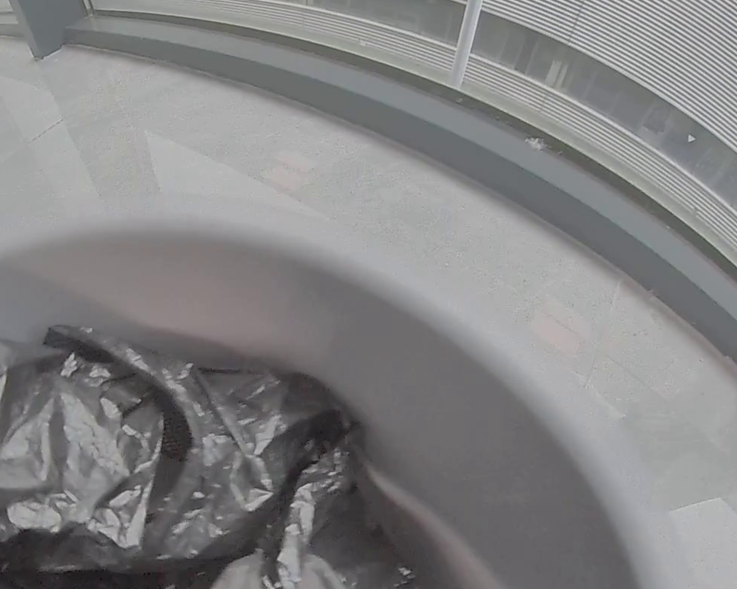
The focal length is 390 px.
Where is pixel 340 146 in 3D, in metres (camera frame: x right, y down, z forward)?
(-0.029, -0.185, 0.485)

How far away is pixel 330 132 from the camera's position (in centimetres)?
49.6

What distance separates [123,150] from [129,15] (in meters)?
0.432

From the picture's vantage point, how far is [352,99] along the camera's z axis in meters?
0.484

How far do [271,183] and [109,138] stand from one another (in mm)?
249

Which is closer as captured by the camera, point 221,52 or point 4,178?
point 4,178

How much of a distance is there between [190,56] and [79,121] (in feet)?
0.663

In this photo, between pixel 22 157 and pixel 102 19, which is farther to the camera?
pixel 102 19

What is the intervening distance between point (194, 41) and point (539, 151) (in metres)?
0.526

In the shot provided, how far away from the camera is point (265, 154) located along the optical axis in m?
0.460

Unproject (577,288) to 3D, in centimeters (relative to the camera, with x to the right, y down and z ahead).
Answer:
(22.9, -1.0, 42.0)

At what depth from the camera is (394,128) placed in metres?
0.484

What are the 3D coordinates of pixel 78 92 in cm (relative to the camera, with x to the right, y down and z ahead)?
(-45.5, -36.2, 50.6)

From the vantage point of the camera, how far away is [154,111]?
1.588 ft

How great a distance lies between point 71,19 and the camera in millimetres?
590

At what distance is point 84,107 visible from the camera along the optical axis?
0.480 m

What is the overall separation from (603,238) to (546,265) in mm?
84

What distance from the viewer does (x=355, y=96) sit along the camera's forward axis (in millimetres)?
480

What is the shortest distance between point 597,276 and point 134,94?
0.676m

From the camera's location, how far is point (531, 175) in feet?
1.455
